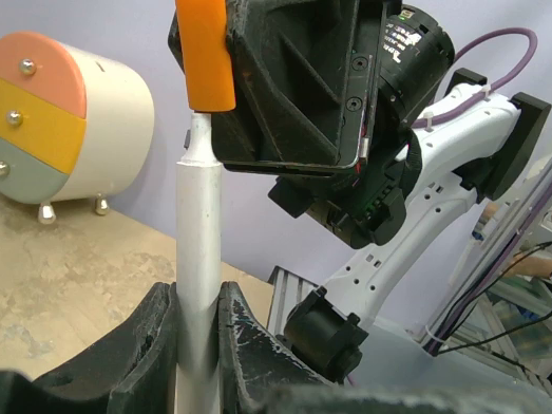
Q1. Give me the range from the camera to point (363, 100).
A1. 18 cm

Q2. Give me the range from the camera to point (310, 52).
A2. 18 cm

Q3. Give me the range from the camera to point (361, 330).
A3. 51 cm

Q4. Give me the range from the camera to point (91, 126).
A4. 59 cm

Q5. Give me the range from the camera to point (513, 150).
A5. 47 cm

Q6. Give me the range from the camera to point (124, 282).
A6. 63 cm

